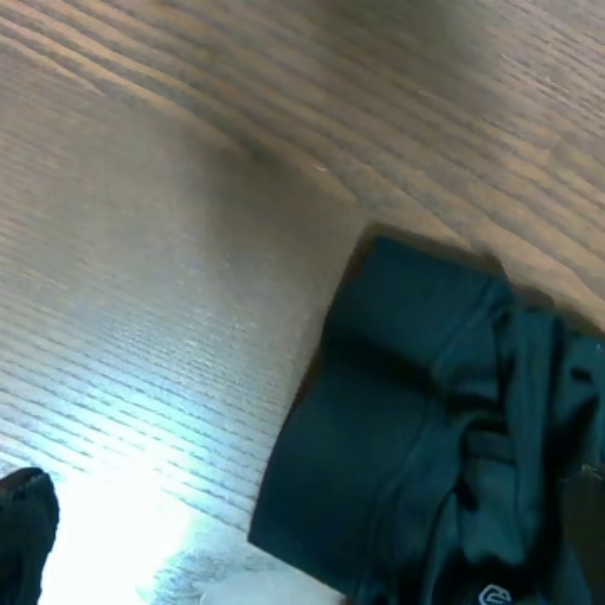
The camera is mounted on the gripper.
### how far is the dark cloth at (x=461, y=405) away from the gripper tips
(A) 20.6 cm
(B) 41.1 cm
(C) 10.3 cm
A

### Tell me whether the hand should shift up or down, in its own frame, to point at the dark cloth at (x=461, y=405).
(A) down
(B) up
A

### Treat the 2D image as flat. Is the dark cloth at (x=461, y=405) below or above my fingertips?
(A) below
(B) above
B

